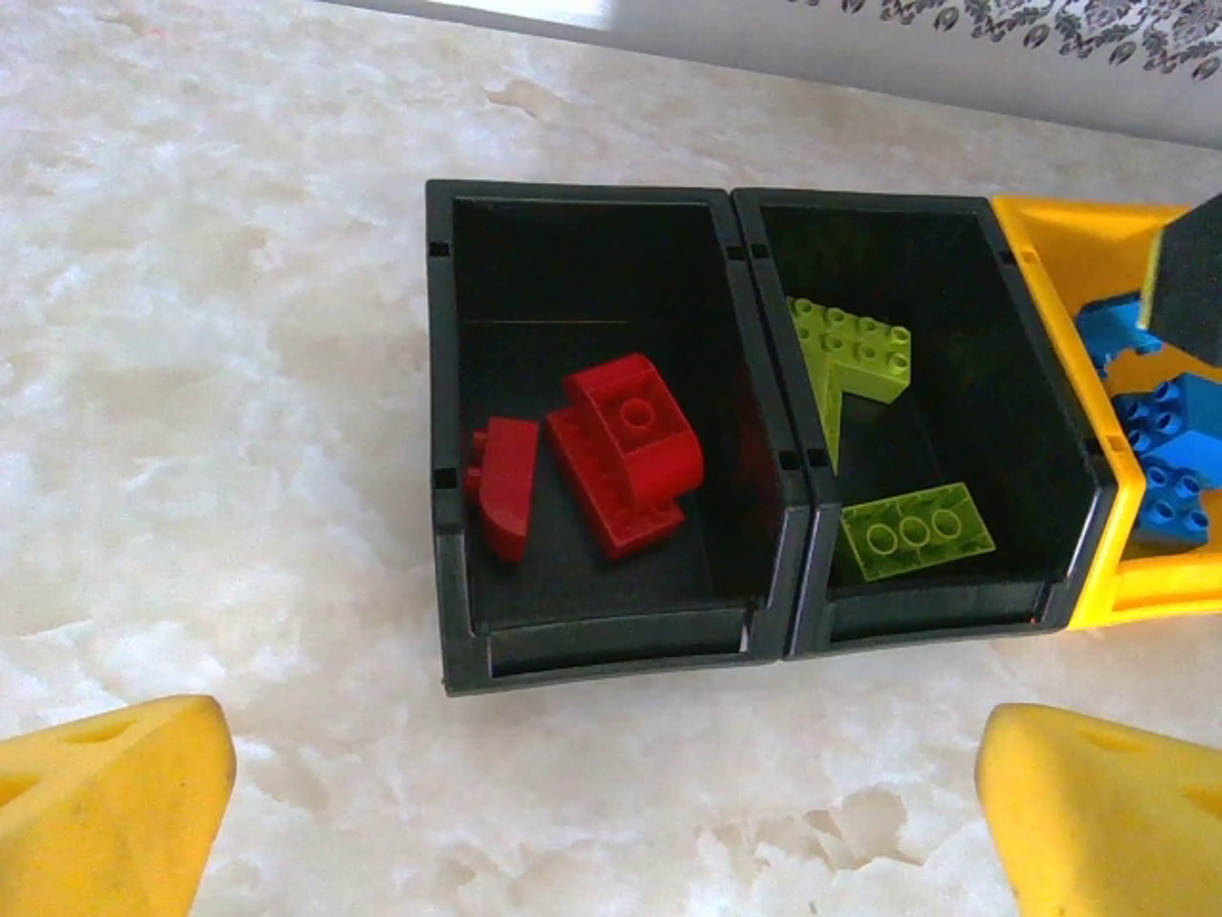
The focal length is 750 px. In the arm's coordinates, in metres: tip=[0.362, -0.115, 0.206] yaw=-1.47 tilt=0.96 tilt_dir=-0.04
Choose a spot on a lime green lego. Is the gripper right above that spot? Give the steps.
Lime green lego: at (892, 535)
Going straight down, the gripper lands at: (491, 819)
Offset right in the picture ≈ 0.152 m
Offset up in the picture ≈ 0.106 m
Picture right, in the arm's axes = (cos(yaw), sin(yaw)) = (cos(-1.47), sin(-1.47)) = (0.101, -0.995)
Picture up, in the arm's axes = (-sin(yaw), cos(yaw)) = (0.995, 0.101)
Move = offset right * picture right + offset up * picture up = 0.152 * (0.101, -0.995) + 0.106 * (0.995, 0.101) = (0.121, -0.141) m
Target = tip + move = (0.362, -0.115) + (0.121, -0.141) = (0.483, -0.256) m
Length of the move = sqrt(0.121^2 + (-0.141)^2) = 0.186 m
Lined up (within 0.02 m)? 0.186 >= 0.02, so no
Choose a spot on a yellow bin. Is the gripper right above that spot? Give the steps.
Yellow bin: at (1083, 253)
Going straight down, the gripper lands at: (491, 819)
Offset right in the picture ≈ 0.251 m
Offset up in the picture ≈ 0.238 m
Picture right, in the arm's axes = (cos(yaw), sin(yaw)) = (cos(-1.47), sin(-1.47)) = (0.101, -0.995)
Picture up, in the arm's axes = (-sin(yaw), cos(yaw)) = (0.995, 0.101)
Move = offset right * picture right + offset up * picture up = 0.251 * (0.101, -0.995) + 0.238 * (0.995, 0.101) = (0.262, -0.226) m
Target = tip + move = (0.362, -0.115) + (0.262, -0.226) = (0.624, -0.341) m
Length of the move = sqrt(0.262^2 + (-0.226)^2) = 0.346 m
Lined up (within 0.02 m)? 0.346 >= 0.02, so no
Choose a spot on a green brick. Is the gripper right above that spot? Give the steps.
Green brick: at (867, 352)
Going straight down, the gripper lands at: (491, 819)
Offset right in the picture ≈ 0.157 m
Offset up in the picture ≈ 0.197 m
Picture right, in the arm's axes = (cos(yaw), sin(yaw)) = (cos(-1.47), sin(-1.47)) = (0.101, -0.995)
Picture up, in the arm's axes = (-sin(yaw), cos(yaw)) = (0.995, 0.101)
Move = offset right * picture right + offset up * picture up = 0.157 * (0.101, -0.995) + 0.197 * (0.995, 0.101) = (0.212, -0.136) m
Target = tip + move = (0.362, -0.115) + (0.212, -0.136) = (0.574, -0.251) m
Length of the move = sqrt(0.212^2 + (-0.136)^2) = 0.252 m
Lined up (within 0.02 m)? 0.252 >= 0.02, so no
